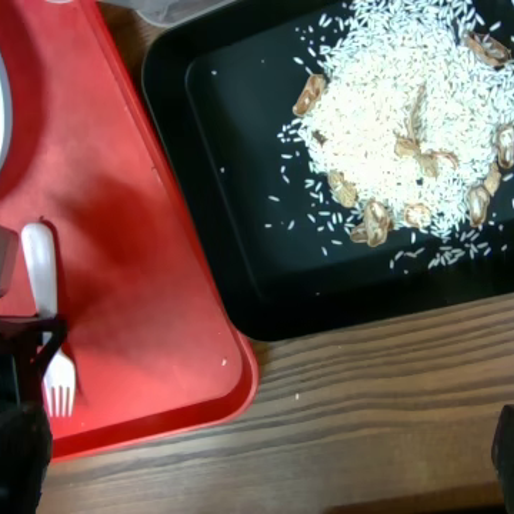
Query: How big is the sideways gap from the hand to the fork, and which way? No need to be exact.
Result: Left: 0.17 metres
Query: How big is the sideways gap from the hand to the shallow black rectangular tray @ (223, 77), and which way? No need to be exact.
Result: Left: 0.03 metres
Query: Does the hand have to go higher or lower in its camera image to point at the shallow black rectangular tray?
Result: Up
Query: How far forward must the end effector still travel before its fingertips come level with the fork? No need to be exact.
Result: ~0.23 metres
